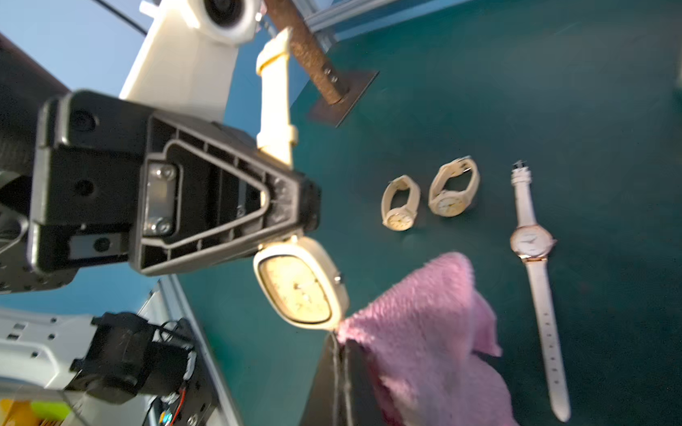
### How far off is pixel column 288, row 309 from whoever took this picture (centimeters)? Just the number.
10.4

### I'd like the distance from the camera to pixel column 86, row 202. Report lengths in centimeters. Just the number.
10.2

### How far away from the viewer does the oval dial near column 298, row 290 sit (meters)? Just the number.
0.097

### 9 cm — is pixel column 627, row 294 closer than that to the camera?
nope

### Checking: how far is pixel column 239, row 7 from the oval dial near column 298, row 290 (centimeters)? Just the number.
12.4

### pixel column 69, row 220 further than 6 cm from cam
yep

